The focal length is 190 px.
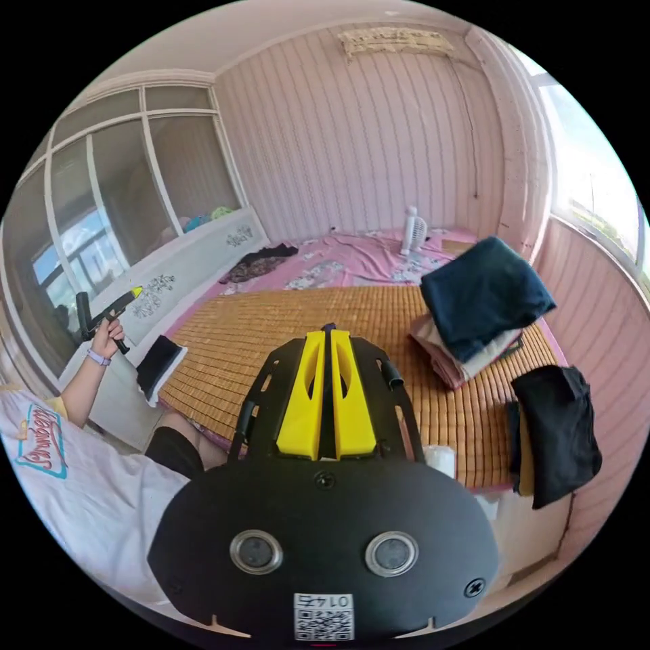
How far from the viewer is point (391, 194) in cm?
136.5

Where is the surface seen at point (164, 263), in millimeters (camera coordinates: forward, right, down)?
(983, -1143, -480)

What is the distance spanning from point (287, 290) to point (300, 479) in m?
1.051

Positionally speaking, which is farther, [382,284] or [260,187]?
[260,187]

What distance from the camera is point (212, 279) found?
137.1 centimetres

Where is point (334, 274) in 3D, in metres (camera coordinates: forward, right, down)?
(1.054, 0.038, -0.330)

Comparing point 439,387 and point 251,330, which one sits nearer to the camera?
point 439,387

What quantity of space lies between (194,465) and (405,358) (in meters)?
0.694

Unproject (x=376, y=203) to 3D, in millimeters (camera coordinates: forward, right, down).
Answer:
(1457, 447, -1168)

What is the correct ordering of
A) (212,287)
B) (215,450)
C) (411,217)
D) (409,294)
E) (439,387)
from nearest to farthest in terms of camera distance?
(439,387) < (215,450) < (409,294) < (411,217) < (212,287)

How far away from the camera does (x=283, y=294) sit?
100.8 cm

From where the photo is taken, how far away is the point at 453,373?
0.377m

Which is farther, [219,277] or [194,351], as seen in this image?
[219,277]

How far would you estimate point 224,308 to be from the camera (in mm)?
1056

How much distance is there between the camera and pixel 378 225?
1.600m

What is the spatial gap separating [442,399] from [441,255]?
957mm

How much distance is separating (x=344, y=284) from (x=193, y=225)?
145.6 centimetres

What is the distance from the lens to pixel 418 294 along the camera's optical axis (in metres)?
0.751

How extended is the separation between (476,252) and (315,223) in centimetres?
170.9

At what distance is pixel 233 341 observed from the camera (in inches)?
30.90

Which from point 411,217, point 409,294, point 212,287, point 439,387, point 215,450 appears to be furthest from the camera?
point 212,287

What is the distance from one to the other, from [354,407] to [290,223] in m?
2.112

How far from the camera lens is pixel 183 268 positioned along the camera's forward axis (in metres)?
1.124
